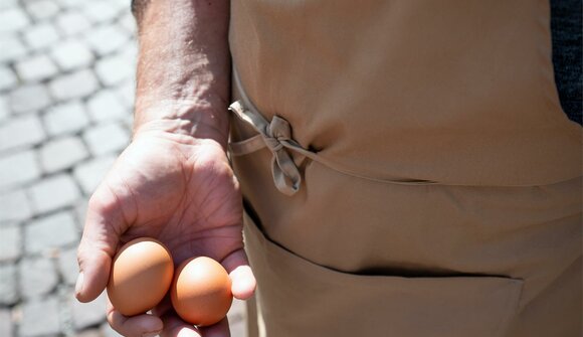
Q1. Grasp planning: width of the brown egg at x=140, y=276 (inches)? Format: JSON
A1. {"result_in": 1.9}

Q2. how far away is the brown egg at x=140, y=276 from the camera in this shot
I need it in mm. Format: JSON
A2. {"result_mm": 840}

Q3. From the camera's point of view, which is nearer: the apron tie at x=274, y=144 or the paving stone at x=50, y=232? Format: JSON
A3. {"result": "apron tie"}

